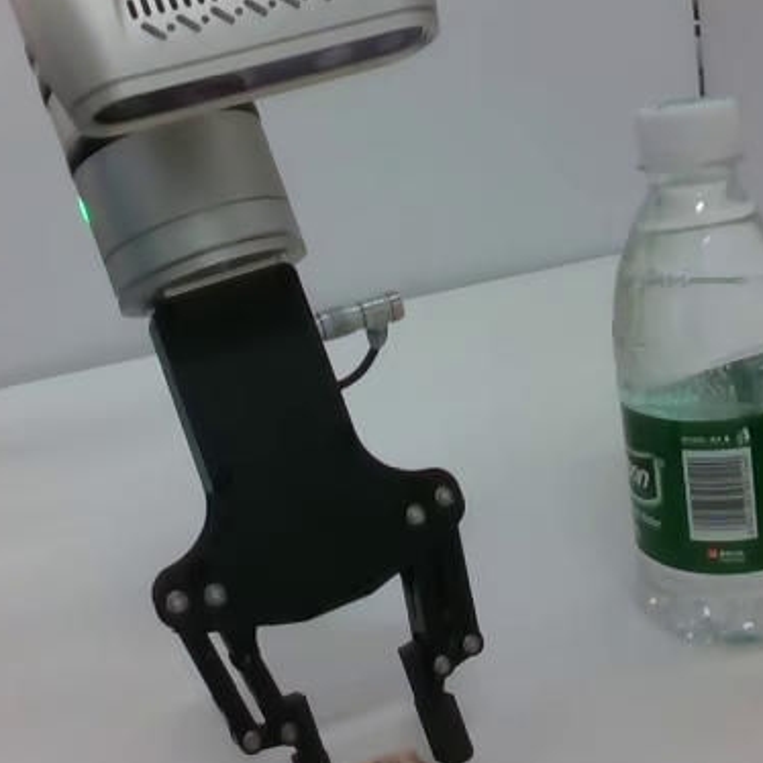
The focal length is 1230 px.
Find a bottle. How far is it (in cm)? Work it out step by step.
Position in the image: (713, 407)
Endpoints: (690, 103), (728, 640)
Size in pixels = √((728 − 690)² + (640 − 103)²) = 538 px
Real size ≈ 17.6 cm
Distance = focal length × real size / size in pixels = 1230 × 17.6 / 538 = 40.2 cm
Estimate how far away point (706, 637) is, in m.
0.41
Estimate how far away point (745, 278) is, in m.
0.39
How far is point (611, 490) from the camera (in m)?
0.55
